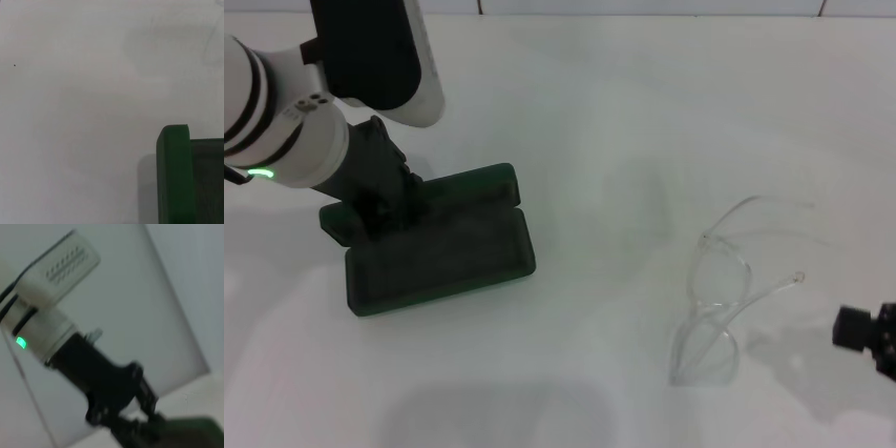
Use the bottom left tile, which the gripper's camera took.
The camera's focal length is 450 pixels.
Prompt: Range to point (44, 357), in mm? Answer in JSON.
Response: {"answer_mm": 510}

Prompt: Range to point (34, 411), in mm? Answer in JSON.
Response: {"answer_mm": 905}

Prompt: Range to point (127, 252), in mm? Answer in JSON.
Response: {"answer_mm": 1008}

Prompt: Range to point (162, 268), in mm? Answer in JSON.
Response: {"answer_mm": 1035}

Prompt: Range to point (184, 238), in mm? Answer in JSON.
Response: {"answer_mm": 915}

